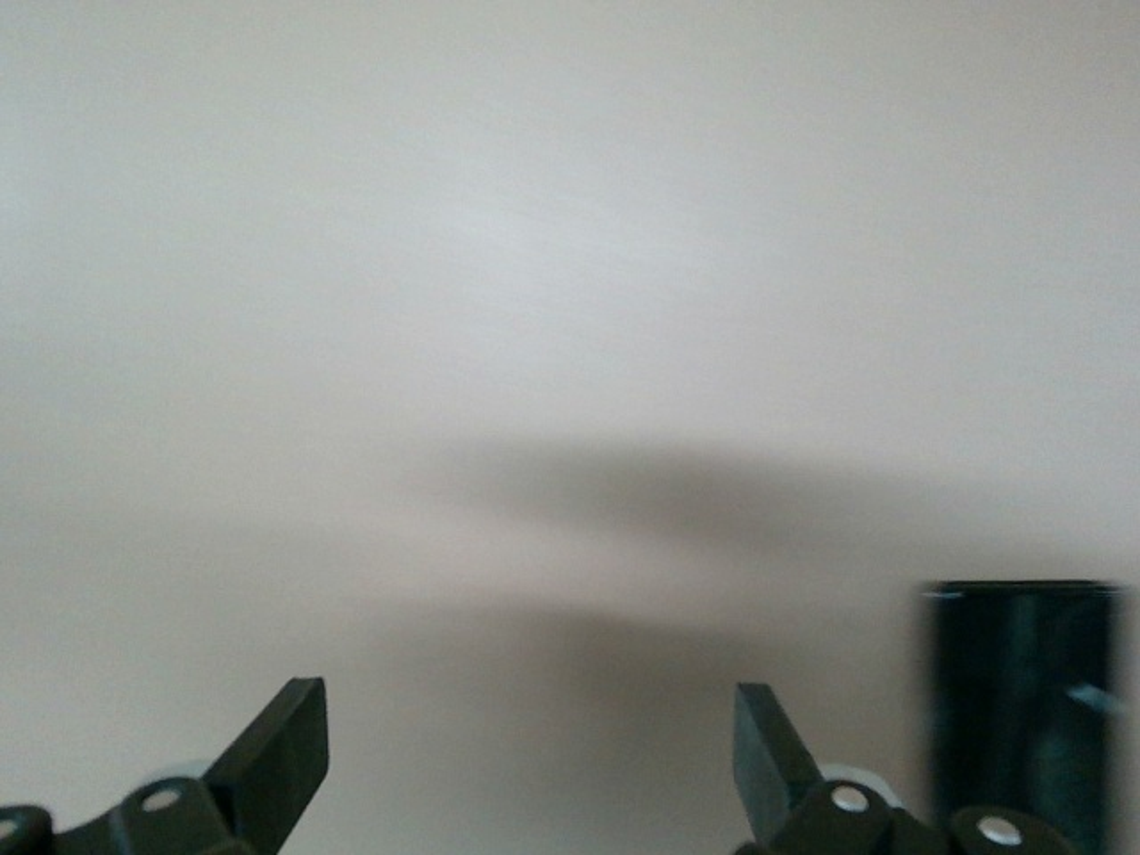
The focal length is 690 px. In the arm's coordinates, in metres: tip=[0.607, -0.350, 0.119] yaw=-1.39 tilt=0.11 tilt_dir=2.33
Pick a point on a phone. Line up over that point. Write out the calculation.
Phone: pixel (1026, 711)
Where the gripper would land: (578, 539)
Offset right in the image ~ 0.176 m
Offset up in the image ~ -0.065 m
Image right, in the arm's axes = (cos(yaw), sin(yaw)) = (cos(-1.39), sin(-1.39)) = (0.180, -0.984)
Image up, in the arm's axes = (-sin(yaw), cos(yaw)) = (0.984, 0.180)
Move = offset right * image right + offset up * image up = 0.176 * (0.180, -0.984) + (-0.065) * (0.984, 0.180) = (-0.032, -0.185) m
Goal = tip + move = (0.607, -0.350) + (-0.032, -0.185) = (0.575, -0.535) m
Length of the move = sqrt((-0.032)**2 + (-0.185)**2) = 0.188 m
Lined up before moving (within 0.02 m)? 0.188 >= 0.02, so no
